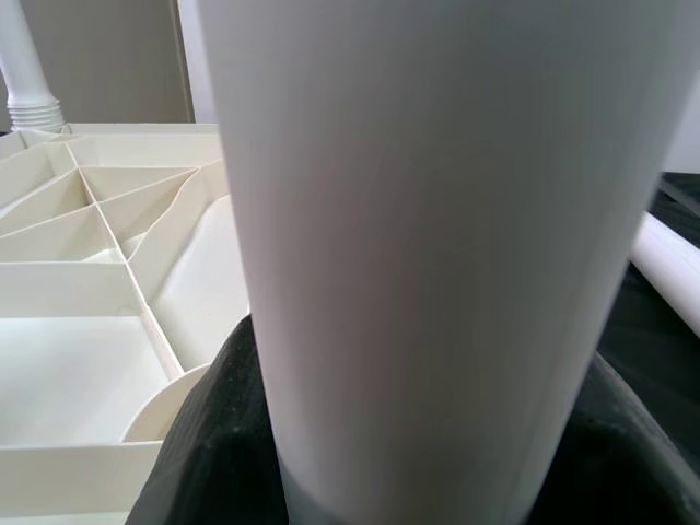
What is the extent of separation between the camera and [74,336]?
10.17 inches

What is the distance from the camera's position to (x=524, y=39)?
4.1 cm

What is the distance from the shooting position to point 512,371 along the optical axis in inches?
2.23

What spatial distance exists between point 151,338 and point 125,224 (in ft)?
0.43

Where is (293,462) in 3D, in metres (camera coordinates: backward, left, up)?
(-0.060, 0.008, -0.028)

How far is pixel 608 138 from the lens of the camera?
0.149 ft

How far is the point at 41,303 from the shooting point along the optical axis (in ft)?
0.87

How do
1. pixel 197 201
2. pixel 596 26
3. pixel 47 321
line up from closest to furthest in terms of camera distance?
pixel 596 26 → pixel 47 321 → pixel 197 201

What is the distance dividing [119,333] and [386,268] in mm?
258

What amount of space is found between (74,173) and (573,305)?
416 mm

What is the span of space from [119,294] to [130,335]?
2.7 cm

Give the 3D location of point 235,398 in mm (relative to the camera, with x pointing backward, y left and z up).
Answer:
(-62, 16, -20)

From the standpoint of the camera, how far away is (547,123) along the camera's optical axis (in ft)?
0.14

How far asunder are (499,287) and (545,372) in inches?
0.66

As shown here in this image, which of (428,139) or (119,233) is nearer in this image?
(428,139)

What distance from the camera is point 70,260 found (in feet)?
1.02

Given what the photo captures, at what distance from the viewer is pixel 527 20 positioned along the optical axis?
40 mm

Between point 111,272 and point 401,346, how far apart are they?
0.831 feet

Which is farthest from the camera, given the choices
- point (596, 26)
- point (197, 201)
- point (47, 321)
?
point (197, 201)

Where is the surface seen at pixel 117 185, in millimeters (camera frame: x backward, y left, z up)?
(-371, 196, 61)

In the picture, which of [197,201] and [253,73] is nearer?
[253,73]

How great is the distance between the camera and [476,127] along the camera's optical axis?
0.143 feet
